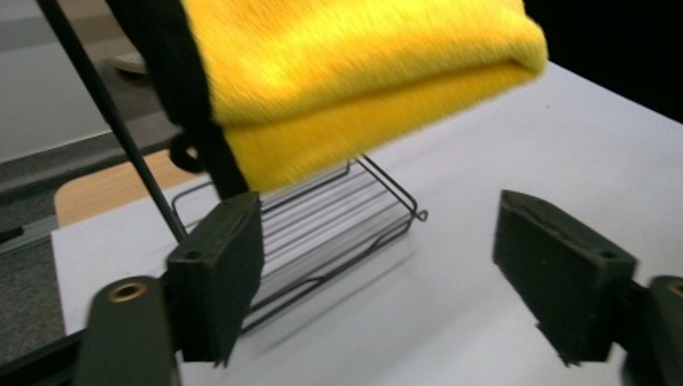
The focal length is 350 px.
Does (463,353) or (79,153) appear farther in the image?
(79,153)

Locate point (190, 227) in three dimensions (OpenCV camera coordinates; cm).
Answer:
(-15.7, 3.6, 36.3)

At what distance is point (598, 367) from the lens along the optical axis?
286 millimetres

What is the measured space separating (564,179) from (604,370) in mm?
234

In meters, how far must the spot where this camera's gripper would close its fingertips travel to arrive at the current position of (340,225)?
0.26

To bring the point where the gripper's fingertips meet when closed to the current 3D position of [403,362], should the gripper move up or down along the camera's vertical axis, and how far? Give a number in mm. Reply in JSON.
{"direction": "down", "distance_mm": 130}

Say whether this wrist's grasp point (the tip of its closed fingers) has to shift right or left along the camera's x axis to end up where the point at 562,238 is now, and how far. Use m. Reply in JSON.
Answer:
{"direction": "right", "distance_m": 0.038}

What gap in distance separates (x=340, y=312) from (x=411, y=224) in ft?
0.41

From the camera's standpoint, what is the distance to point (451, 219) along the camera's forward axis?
38.7cm

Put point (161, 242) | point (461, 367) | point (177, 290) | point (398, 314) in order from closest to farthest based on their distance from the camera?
1. point (177, 290)
2. point (461, 367)
3. point (398, 314)
4. point (161, 242)

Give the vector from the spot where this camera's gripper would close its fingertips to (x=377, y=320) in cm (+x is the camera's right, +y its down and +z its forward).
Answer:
(2.2, 10.4, 19.2)

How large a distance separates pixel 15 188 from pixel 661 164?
5.493 ft

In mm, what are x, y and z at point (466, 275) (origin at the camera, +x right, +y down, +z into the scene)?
(121, 81, 340)

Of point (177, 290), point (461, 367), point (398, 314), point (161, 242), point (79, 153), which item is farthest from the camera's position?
point (79, 153)

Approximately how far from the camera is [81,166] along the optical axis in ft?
4.11

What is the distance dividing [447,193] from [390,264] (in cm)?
12.4

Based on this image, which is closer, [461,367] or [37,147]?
[461,367]

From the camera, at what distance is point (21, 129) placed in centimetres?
112.8

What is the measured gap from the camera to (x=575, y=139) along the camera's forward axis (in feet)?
1.63

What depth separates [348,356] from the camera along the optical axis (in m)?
0.28

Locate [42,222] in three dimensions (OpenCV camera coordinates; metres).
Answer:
(-0.956, 0.094, 1.107)

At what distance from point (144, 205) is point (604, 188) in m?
0.55

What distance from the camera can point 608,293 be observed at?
0.07 m

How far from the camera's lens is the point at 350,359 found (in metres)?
0.28

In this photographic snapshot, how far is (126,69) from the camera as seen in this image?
160.5 cm

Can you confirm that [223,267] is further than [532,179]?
No

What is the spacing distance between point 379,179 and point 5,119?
130.1 cm
